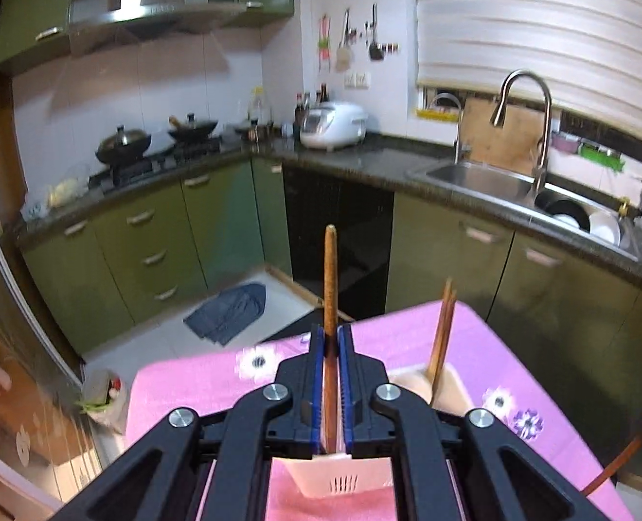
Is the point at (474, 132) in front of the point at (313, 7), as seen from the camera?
Yes.
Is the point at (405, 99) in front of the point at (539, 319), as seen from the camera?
No.
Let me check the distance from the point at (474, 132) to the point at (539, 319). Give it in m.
Roughly 0.83 m.
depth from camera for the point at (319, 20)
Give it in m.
Roughly 1.40 m.
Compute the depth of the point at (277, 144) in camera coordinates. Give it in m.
Roughly 1.52 m.
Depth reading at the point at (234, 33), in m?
Roughly 1.57 m.
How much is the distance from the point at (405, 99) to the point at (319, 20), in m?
Roughly 0.80 m.
